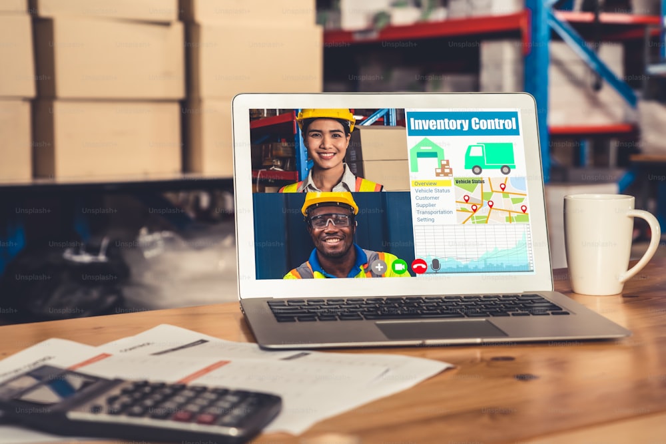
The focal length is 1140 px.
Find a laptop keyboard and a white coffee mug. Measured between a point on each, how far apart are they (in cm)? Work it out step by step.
Laptop keyboard: at (414, 307), depth ≈ 103.8 cm
White coffee mug: at (603, 241), depth ≈ 112.3 cm
Gap in the image plane ≈ 20.0 cm
Depth gap = 112.3 - 103.8 = 8.5 cm
Straight-line distance = sqrt(gap in the image plane^2 + depth gap^2) = sqrt(20.0^2 + 8.5^2) = 21.7 cm
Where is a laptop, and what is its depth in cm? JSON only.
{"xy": [400, 223], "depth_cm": 111.0}
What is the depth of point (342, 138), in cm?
111.8
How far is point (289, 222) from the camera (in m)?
1.094
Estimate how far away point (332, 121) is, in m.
1.122
